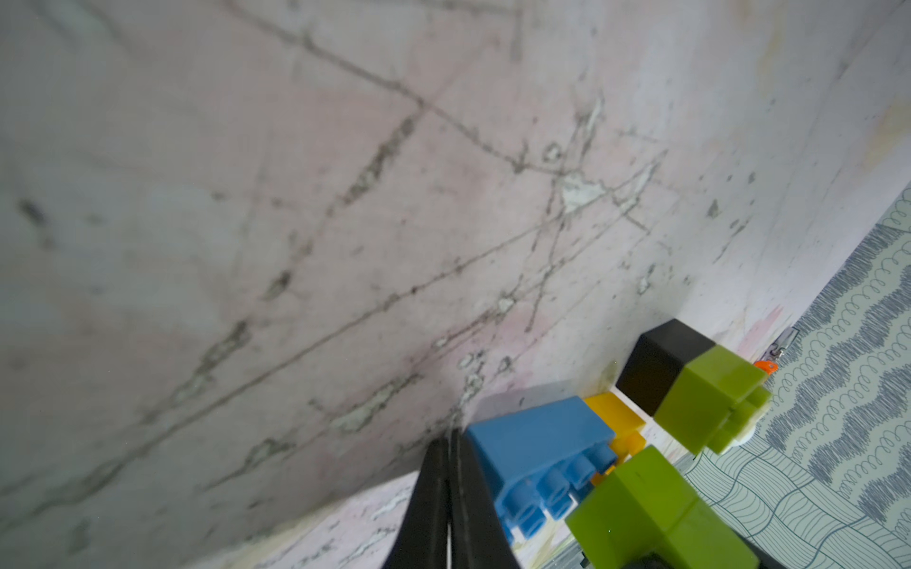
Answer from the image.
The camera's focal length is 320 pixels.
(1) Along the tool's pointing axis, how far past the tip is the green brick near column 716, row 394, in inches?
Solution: 1.1in
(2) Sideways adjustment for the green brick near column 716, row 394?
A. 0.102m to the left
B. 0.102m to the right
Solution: B
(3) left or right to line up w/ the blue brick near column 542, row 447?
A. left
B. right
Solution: B
